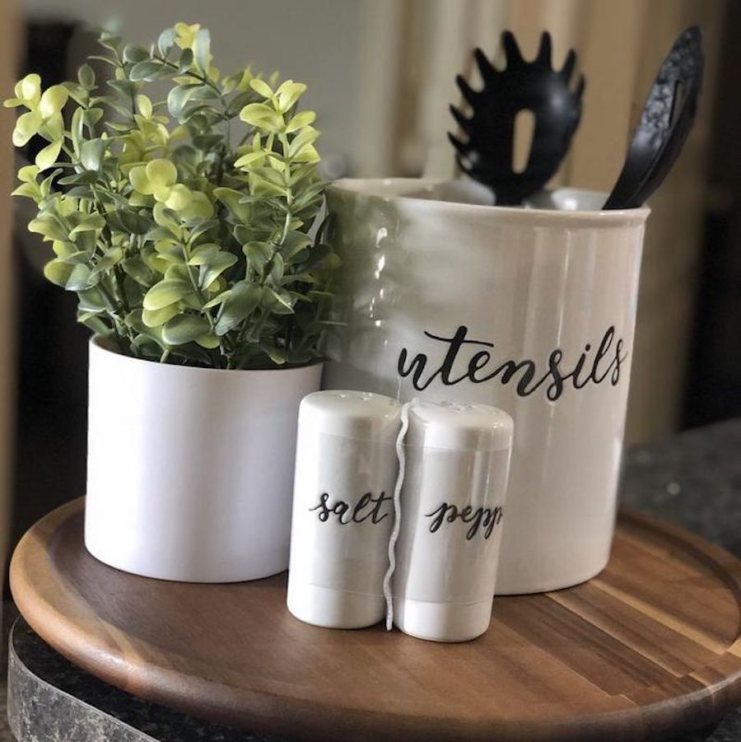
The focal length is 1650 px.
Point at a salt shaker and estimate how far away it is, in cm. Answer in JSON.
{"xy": [342, 508], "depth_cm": 68.6}
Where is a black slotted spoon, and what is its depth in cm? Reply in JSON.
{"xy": [663, 123], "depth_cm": 79.1}
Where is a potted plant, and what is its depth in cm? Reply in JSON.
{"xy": [186, 295], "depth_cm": 69.6}
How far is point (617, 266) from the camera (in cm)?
74.8
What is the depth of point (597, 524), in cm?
77.5
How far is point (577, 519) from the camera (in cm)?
76.3
